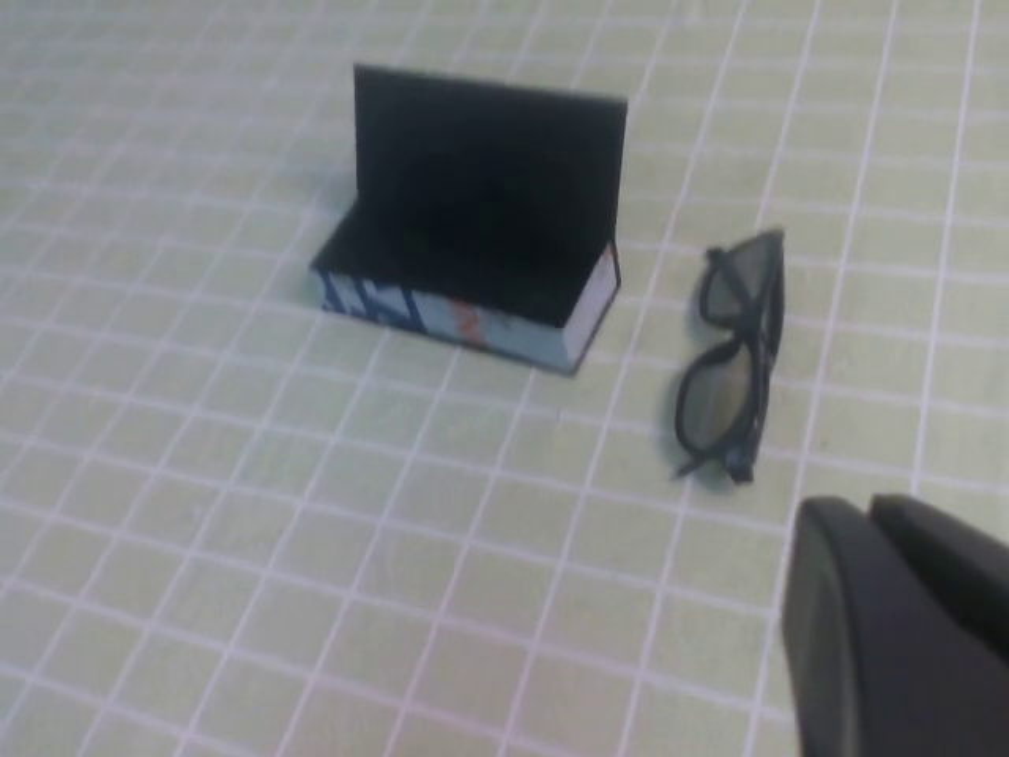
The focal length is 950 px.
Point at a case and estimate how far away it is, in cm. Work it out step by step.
Location: (473, 175)
Opposite edges: (450, 342), (507, 86)
Apparent span = √((507 - 450)² + (342 - 86)²) = 262 px
Physical span ≈ 13.9 cm
Distance = focal length · physical span / apparent span = 950 · 13.9 / 262 = 50.4 cm
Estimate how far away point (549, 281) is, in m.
0.50
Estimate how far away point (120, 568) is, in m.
0.50
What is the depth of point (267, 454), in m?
0.52
